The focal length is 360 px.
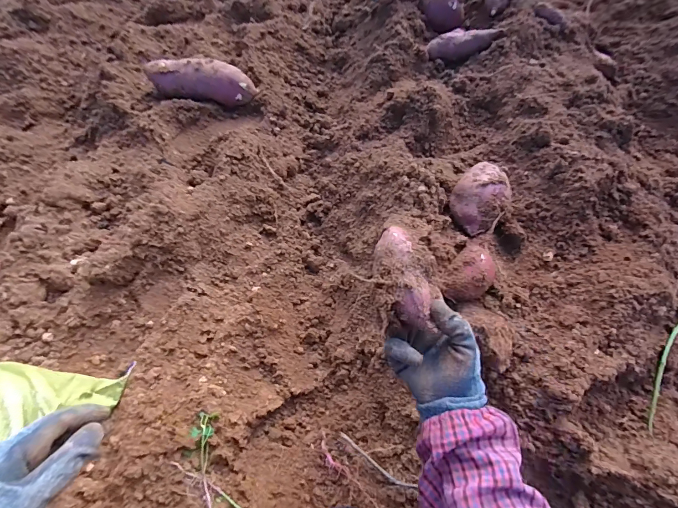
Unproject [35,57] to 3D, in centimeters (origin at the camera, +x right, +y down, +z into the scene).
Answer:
(-105.9, -68.7, 126.9)

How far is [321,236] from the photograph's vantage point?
2.970 ft

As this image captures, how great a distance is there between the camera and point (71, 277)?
0.745m

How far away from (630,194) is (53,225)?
121.5 centimetres

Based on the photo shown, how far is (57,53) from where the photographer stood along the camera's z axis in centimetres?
132.5

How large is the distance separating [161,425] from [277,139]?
0.734 m

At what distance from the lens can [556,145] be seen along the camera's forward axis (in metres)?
0.776

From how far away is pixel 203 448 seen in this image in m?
0.593

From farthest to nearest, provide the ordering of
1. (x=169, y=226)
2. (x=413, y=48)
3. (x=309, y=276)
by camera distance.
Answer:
(x=413, y=48) > (x=309, y=276) > (x=169, y=226)

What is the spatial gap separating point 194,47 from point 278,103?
0.369 meters

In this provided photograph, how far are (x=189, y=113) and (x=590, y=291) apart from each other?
3.377ft

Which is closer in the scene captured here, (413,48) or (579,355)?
(579,355)

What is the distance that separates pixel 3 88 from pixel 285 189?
108.5 centimetres

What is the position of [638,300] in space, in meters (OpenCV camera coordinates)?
(0.471, 0.073, 0.571)

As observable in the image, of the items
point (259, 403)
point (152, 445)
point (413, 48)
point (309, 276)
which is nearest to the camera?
point (152, 445)

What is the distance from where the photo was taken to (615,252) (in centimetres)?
65.4

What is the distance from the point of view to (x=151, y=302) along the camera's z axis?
0.771 meters

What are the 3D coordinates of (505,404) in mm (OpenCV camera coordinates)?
(264, 238, 573)

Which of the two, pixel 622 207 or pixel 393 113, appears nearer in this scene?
pixel 622 207

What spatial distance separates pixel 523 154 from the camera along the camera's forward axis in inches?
32.46

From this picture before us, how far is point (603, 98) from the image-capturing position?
871 millimetres

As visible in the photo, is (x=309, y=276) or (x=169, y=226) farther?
(x=309, y=276)

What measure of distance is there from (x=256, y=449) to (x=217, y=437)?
76 mm
